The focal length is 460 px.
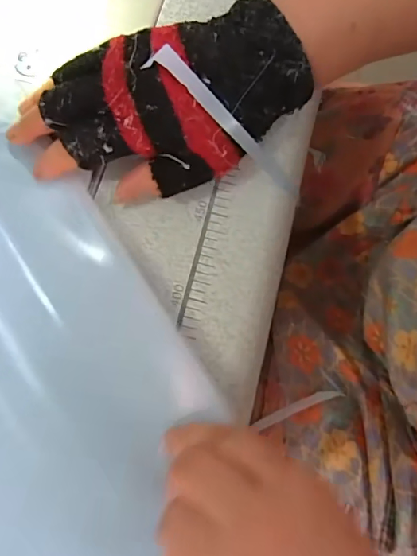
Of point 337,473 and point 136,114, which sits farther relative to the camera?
point 337,473

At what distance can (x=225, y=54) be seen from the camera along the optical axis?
222 mm

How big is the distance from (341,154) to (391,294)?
0.134m

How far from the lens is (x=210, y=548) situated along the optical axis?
193mm

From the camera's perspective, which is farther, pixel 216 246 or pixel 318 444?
pixel 318 444

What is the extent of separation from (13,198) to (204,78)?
137 mm

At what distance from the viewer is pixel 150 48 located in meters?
0.223

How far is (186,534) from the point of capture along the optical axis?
0.667ft

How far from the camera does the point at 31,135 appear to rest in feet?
0.853

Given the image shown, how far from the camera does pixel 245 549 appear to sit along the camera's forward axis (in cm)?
18.9

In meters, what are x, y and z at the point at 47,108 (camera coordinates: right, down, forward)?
(-0.087, -0.094, 0.233)

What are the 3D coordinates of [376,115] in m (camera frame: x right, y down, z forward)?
(0.160, -0.159, 0.410)

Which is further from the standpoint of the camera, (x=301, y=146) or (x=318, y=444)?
(x=318, y=444)

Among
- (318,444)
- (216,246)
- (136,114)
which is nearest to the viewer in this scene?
(136,114)

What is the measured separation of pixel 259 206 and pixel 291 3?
0.118m

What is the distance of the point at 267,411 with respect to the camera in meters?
0.407

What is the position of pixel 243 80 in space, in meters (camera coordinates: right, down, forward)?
(0.019, -0.106, 0.222)

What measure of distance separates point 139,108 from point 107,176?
0.211 feet

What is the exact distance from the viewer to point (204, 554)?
19.4 centimetres

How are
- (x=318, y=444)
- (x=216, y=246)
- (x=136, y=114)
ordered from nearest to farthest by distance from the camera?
(x=136, y=114) < (x=216, y=246) < (x=318, y=444)

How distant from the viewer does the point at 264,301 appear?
0.280m

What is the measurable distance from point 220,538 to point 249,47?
0.213m

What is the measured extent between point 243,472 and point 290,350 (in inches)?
8.75
